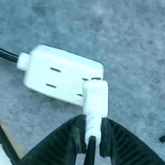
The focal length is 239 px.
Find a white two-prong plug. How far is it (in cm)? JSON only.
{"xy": [95, 94], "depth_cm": 13.6}
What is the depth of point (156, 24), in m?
0.16
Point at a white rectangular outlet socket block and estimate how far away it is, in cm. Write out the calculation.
Location: (60, 76)
Opposite edges: (50, 96), (66, 51)
Size in the image = √((66 − 50)² + (96 − 51)²) = 48 px
Actual size ≈ 3.2 cm
Depth = focal length × actual size / size in the image = 239 × 3.2 / 48 = 15.9 cm
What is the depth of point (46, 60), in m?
0.15
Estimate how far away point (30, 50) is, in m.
0.17
